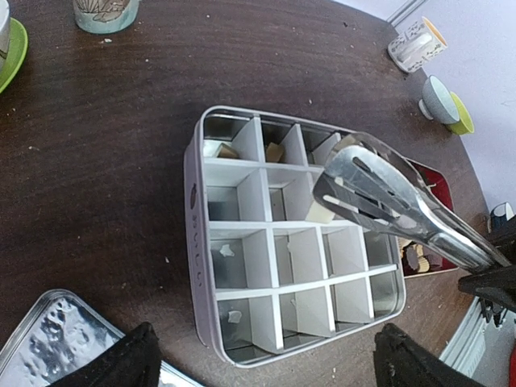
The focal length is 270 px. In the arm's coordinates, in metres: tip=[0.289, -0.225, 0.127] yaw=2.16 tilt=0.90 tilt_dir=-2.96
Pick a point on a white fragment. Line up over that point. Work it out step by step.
White fragment: at (235, 314)
Going straight down, the gripper lands at: (218, 326)
Error right in the picture ≈ 0.028 m
Error up in the picture ≈ 0.006 m
Picture right, in the arm's axes = (cos(yaw), sin(yaw)) = (cos(2.16), sin(2.16)) = (-0.556, 0.831)
Picture up, in the arm's axes = (-sin(yaw), cos(yaw)) = (-0.831, -0.556)
Move = error right × picture right + error up × picture up = 0.028 × (-0.556, 0.831) + 0.006 × (-0.831, -0.556) = (-0.021, 0.020) m
New position = tip + move = (0.289, -0.225) + (-0.021, 0.020) = (0.268, -0.205) m
Distance to move = √((-0.021)² + 0.020²) = 0.029 m
Lined up to begin with (within 0.02 m)? 0.029 ≥ 0.02, so no
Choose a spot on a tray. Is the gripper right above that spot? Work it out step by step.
Tray: at (255, 260)
Going straight down, the gripper lands at: (218, 326)
Error right in the picture ≈ 0.033 m
Error up in the picture ≈ 0.047 m
Picture right, in the arm's axes = (cos(yaw), sin(yaw)) = (cos(2.16), sin(2.16)) = (-0.556, 0.831)
Picture up, in the arm's axes = (-sin(yaw), cos(yaw)) = (-0.831, -0.556)
Move = error right × picture right + error up × picture up = 0.033 × (-0.556, 0.831) + 0.047 × (-0.831, -0.556) = (-0.057, 0.001) m
New position = tip + move = (0.289, -0.225) + (-0.057, 0.001) = (0.232, -0.224) m
Distance to move = √((-0.057)² + 0.001²) = 0.057 m
Lined up (within 0.02 m)? 0.057 ≥ 0.02, so no
